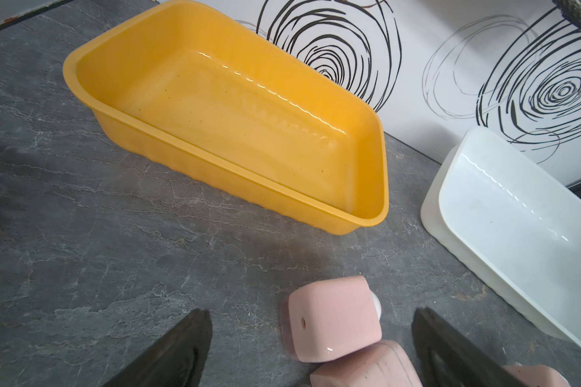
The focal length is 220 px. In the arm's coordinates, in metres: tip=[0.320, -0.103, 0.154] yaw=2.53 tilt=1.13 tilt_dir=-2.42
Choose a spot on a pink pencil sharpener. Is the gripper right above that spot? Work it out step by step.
Pink pencil sharpener: at (330, 313)
Spot straight below the gripper: (239, 337)
Gap right in the image ≈ 0.054 m
Gap up in the image ≈ 0.013 m
Image right, in the arm's axes = (cos(yaw), sin(yaw)) = (cos(2.53), sin(2.53)) = (-0.819, 0.574)
Image up, in the arm's axes = (-sin(yaw), cos(yaw)) = (-0.574, -0.819)
Move = gap right × image right + gap up × image up = 0.054 × (-0.819, 0.574) + 0.013 × (-0.574, -0.819) = (-0.052, 0.020) m
Target = tip + move = (0.320, -0.103) + (-0.052, 0.020) = (0.268, -0.083) m
Length of the move = √((-0.052)² + 0.020²) = 0.056 m
Lined up (within 0.02 m)? 0.056 ≥ 0.02, so no
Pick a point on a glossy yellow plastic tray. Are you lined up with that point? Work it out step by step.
Glossy yellow plastic tray: at (196, 95)
Spot straight below the gripper: (239, 337)
Gap right in the image ≈ -0.114 m
Gap up in the image ≈ 0.281 m
Image right, in the arm's axes = (cos(yaw), sin(yaw)) = (cos(2.53), sin(2.53)) = (-0.819, 0.574)
Image up, in the arm's axes = (-sin(yaw), cos(yaw)) = (-0.574, -0.819)
Move = gap right × image right + gap up × image up = -0.114 × (-0.819, 0.574) + 0.281 × (-0.574, -0.819) = (-0.068, -0.296) m
Target = tip + move = (0.320, -0.103) + (-0.068, -0.296) = (0.252, -0.399) m
Length of the move = √((-0.068)² + (-0.296)²) = 0.304 m
Lined up (within 0.02 m)? 0.304 ≥ 0.02, so no
